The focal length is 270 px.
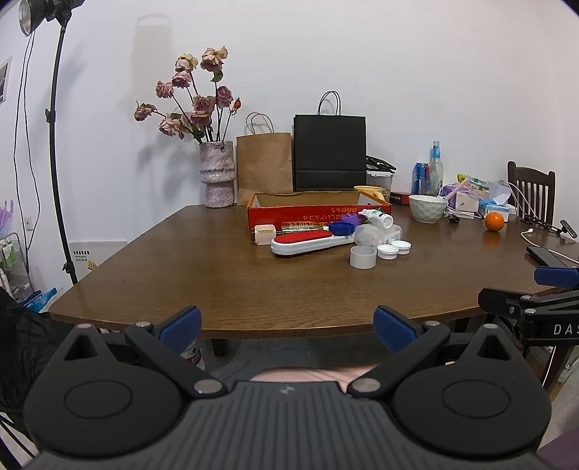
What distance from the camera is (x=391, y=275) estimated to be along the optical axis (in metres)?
0.412

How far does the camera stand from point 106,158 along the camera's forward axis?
984 mm

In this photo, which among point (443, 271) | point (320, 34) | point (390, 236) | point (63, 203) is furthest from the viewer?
point (63, 203)

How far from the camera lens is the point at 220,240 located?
0.594 metres

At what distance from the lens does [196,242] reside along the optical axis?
1.934 feet

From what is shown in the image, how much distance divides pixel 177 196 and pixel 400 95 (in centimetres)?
101.6

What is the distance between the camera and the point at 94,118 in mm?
917

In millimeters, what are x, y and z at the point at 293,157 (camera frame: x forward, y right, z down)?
(936, 16, -300)

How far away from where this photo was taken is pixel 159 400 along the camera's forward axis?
0.160 feet

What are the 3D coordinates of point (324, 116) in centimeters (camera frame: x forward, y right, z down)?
(86.8, 12.6, -43.7)

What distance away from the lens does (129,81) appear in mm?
876

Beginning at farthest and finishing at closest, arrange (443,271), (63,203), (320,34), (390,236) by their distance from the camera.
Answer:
(63,203) > (320,34) > (390,236) > (443,271)

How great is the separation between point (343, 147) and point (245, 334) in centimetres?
77.9

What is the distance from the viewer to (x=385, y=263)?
1.510ft

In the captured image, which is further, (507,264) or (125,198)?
(125,198)

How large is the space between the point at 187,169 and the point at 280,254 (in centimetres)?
72.2

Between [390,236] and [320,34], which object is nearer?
[390,236]

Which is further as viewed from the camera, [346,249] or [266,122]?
[266,122]

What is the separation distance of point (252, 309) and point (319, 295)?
0.094 m

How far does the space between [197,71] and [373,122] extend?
740 millimetres

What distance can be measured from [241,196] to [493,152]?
1.196m

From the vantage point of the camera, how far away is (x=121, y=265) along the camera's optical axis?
46.0cm

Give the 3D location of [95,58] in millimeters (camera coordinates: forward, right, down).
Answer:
(813, -926, -880)
